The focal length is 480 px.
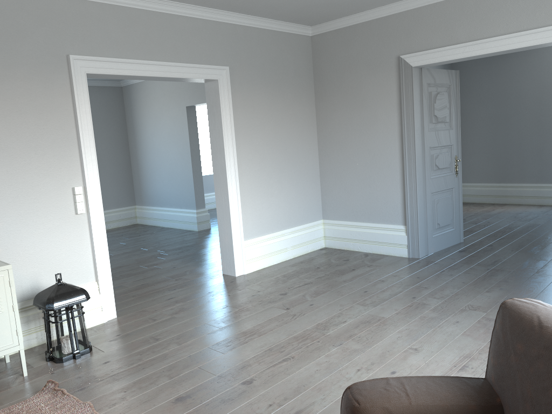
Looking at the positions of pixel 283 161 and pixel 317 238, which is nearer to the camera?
pixel 283 161

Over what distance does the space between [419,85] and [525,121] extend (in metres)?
3.95

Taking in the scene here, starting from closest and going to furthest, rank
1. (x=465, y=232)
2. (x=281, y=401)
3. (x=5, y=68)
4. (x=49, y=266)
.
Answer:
1. (x=281, y=401)
2. (x=5, y=68)
3. (x=49, y=266)
4. (x=465, y=232)

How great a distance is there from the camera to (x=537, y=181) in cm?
806

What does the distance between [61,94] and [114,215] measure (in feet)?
18.3

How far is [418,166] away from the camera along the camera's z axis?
5179mm

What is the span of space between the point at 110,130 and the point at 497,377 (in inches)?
336

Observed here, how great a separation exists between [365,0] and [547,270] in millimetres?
3173

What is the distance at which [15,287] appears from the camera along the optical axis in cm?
357

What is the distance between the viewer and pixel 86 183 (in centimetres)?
388

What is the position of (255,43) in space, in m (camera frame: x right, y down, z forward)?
(-0.23, -1.75, 5.22)

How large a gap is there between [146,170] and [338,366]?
22.4 ft

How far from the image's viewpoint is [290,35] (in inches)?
221

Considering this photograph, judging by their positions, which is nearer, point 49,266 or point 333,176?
point 49,266

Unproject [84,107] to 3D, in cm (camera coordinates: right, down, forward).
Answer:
(-155, -78, 387)

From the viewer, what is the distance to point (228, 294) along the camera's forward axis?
4.54m

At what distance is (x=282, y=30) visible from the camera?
18.1ft

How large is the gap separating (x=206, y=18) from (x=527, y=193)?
6.27m

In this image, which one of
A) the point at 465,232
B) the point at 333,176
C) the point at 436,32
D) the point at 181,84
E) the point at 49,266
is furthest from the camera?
the point at 181,84

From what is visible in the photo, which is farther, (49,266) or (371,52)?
(371,52)

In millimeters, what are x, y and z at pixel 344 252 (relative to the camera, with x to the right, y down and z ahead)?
(830, 592, 5817)

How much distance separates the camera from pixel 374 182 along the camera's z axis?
5569 mm

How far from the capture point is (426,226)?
17.6 feet
